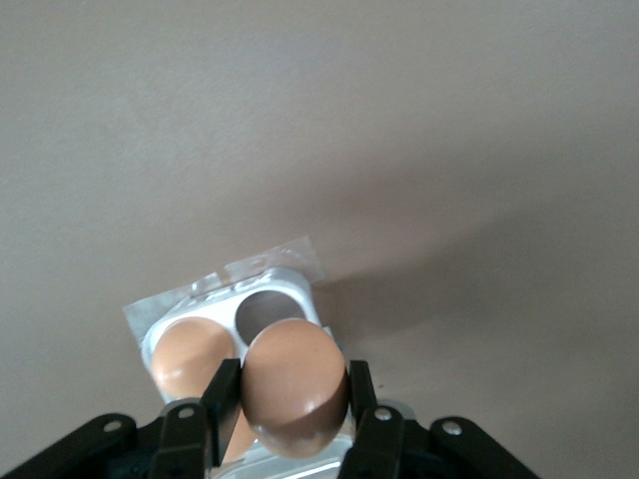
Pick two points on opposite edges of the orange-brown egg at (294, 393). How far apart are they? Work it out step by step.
Physical size ≈ 5.1 cm
Opposite edges: (294, 318), (294, 457)
Size in the image = 457 - 318 = 139 px
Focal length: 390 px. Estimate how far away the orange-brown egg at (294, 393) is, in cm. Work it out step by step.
Distance = focal length × physical size / size in the image = 390 × 5.1 / 139 = 14.3 cm
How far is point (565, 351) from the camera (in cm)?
26.3
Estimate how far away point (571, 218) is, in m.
0.242
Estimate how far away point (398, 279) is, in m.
0.250
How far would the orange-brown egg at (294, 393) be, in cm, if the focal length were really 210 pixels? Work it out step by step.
Distance = focal length × physical size / size in the image = 210 × 5.1 / 139 = 7.7 cm
